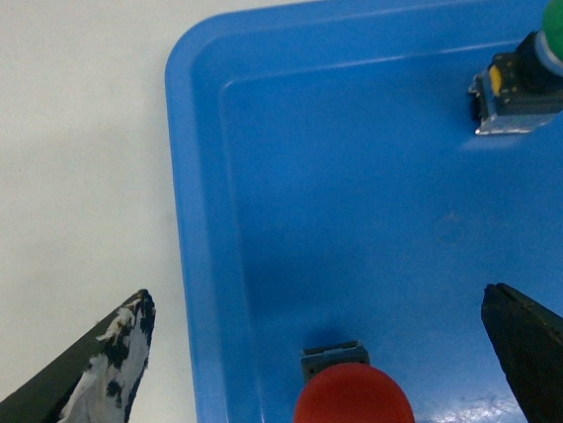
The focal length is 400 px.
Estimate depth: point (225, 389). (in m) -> Roughly 0.174 metres
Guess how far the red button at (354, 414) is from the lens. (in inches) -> Roughly 5.0 inches
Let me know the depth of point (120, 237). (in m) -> Roughly 0.221 metres
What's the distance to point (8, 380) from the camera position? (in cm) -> Roughly 20.7 centimetres
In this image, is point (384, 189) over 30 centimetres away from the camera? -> No
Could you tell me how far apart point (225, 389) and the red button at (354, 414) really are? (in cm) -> Roughly 6.8 centimetres
